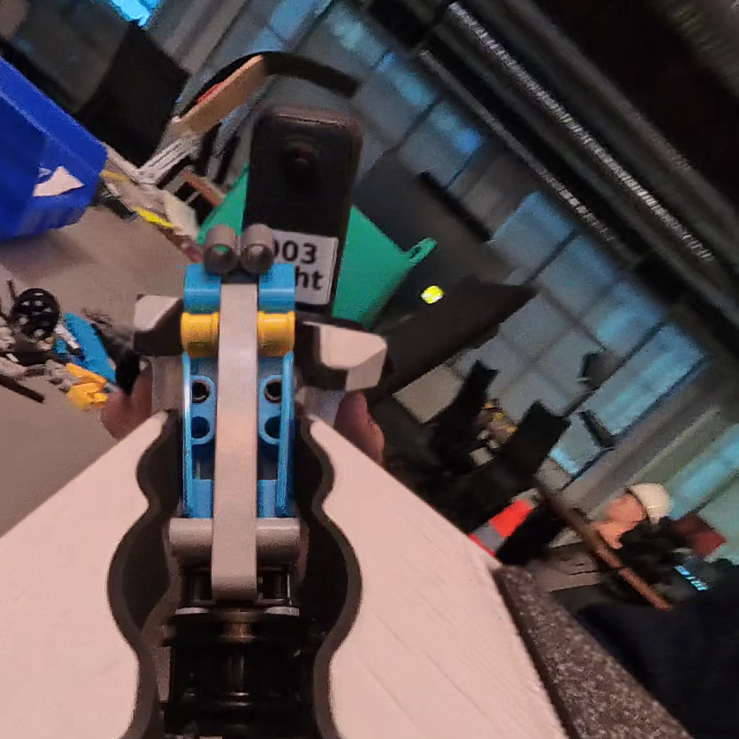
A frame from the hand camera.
Checking: how far is the spot at 398,376 from my camera right now, in mm?
Answer: 1146 mm
what depth is the spot at 26,224 at
(Unit: mm)
Answer: 538 mm
Which has the larger depth value, the spot at 486,479 or the spot at 84,444?
Answer: the spot at 486,479
how far is the spot at 486,479 from the spot at 398,376 in real life
(Unit: mm)
Answer: 3072 mm
Find the distance between the spot at 216,609 and the spot at 321,78. (Unit: mm)
Answer: 1749 mm
How far does the spot at 216,609 lie from the point of view of this shot, in mm?
Answer: 117 mm
Where along the depth axis is the spot at 321,78, counting from the camera, in mm?
Answer: 1729 mm
what's the real distance the spot at 84,444 to the spot at 354,151
(Unit: mm)
Answer: 217 mm
